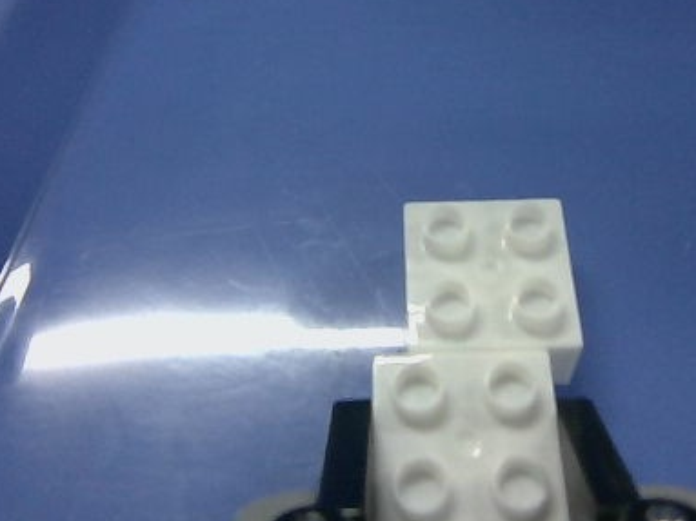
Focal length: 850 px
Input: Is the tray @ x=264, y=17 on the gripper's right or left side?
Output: left
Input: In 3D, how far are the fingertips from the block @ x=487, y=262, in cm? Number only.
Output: 3.6
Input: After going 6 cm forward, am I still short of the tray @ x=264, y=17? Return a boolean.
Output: True
